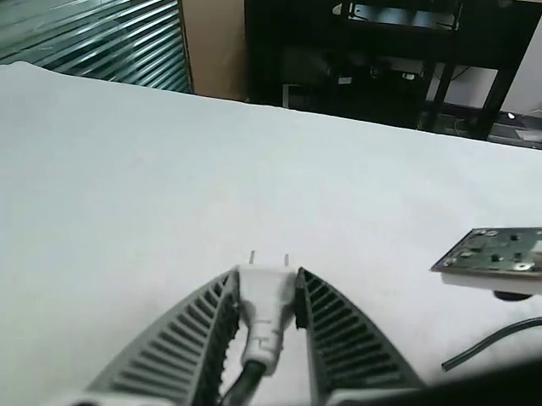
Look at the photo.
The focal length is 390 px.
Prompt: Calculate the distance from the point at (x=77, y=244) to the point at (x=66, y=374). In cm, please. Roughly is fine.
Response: Approximately 8 cm

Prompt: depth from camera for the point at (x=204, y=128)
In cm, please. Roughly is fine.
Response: Approximately 33 cm

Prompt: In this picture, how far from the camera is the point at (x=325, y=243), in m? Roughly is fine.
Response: Approximately 0.26 m

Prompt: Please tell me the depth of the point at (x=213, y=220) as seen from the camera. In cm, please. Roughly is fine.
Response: Approximately 26 cm

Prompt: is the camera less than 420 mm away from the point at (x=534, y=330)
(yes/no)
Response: Yes

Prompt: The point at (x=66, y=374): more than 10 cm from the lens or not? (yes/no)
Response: Yes

